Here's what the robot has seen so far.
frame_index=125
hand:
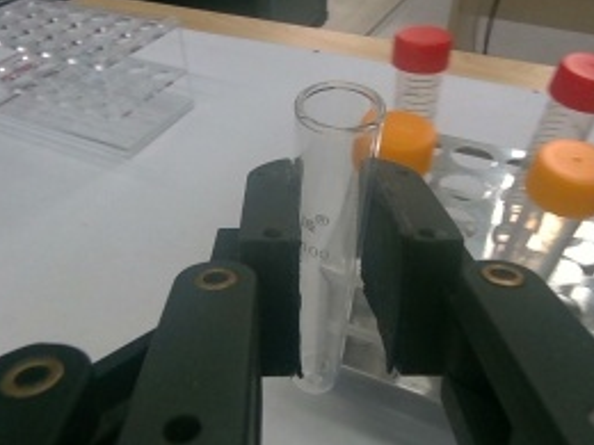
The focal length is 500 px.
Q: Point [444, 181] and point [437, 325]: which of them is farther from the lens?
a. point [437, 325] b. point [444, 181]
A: b.
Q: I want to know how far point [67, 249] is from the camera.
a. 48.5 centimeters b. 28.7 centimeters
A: b.
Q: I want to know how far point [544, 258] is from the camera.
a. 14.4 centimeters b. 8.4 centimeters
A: a.
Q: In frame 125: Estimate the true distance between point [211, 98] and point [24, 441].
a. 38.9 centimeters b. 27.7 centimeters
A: a.
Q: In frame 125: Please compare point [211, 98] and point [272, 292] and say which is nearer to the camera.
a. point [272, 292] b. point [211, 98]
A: a.
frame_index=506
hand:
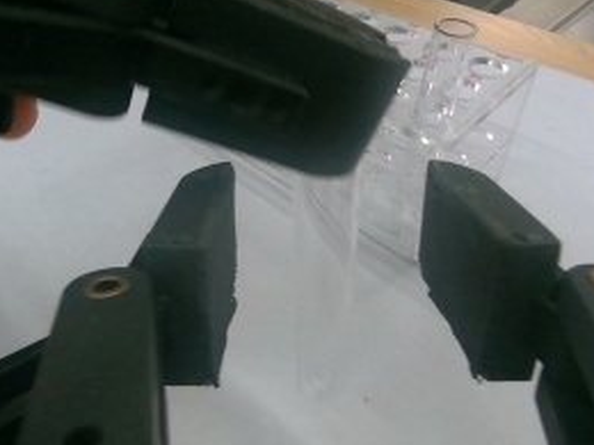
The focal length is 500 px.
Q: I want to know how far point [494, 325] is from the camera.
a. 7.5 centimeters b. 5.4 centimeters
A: a.
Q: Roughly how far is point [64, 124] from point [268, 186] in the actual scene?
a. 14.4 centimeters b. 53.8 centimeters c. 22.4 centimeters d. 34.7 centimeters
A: a.
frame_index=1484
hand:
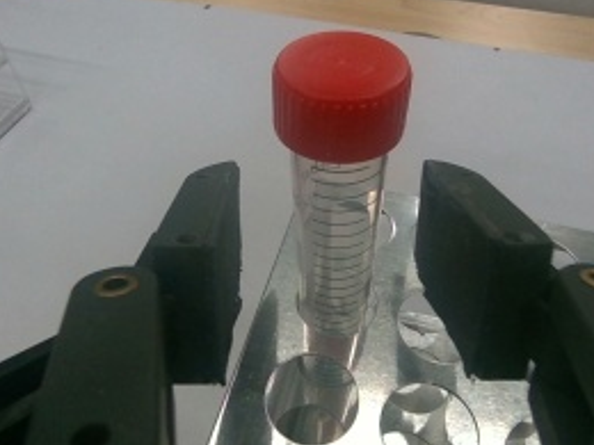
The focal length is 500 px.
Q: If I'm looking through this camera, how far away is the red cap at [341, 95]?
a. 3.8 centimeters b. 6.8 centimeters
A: b.
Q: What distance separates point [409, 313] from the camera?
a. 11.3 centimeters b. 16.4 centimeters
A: a.
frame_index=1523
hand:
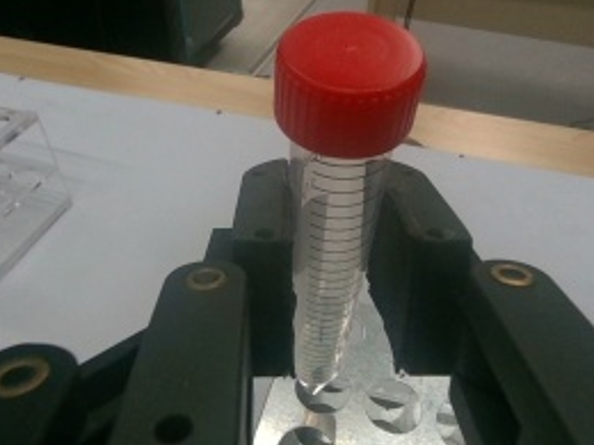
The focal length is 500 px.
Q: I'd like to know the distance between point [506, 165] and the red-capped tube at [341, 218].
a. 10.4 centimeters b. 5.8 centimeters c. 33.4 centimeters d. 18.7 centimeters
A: c.
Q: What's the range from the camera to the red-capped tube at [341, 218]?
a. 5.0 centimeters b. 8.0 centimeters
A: b.
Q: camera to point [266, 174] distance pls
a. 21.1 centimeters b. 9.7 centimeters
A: b.
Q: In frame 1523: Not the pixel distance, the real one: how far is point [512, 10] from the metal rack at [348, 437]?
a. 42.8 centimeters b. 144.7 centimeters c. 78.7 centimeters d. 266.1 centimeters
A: b.
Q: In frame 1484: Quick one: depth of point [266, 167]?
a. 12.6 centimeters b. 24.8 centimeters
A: b.
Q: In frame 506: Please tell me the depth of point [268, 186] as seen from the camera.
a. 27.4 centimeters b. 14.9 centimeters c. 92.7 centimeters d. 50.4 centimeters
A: a.
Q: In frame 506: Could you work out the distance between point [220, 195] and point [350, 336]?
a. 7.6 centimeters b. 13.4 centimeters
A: b.
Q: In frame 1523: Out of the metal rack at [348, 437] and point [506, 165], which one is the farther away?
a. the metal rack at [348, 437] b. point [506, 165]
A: b.
